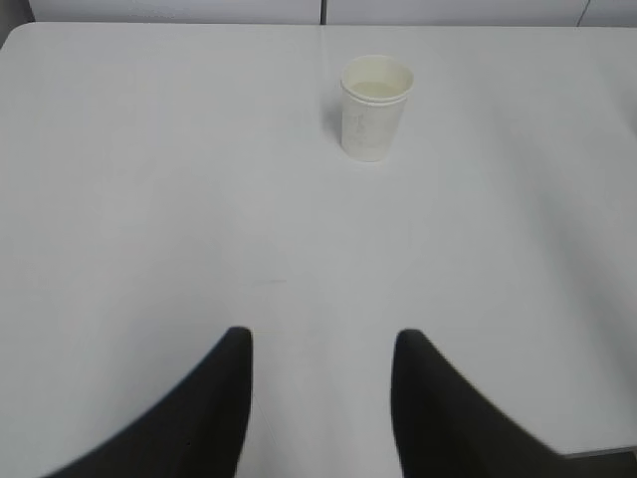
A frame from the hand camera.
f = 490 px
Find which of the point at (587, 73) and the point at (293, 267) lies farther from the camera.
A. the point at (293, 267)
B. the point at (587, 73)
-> B.
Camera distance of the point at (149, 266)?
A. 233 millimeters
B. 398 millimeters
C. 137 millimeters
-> B.
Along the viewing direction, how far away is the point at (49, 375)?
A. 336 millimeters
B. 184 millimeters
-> A.
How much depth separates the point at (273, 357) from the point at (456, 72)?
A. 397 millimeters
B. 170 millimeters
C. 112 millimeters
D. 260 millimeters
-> D.
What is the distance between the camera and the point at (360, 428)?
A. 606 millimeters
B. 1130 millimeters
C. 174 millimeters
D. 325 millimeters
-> D.
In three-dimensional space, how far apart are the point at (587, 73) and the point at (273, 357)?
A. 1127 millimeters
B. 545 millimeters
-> B.
